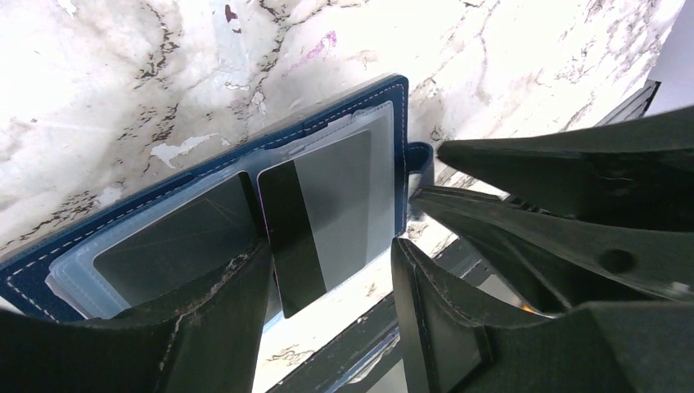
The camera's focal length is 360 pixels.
The along-axis distance from the fingertips to the wallet at (287,159) works out to 1.8 cm.
The arm's lateral step to align the jaws with the wallet at (287,159) is 1.7 cm left.
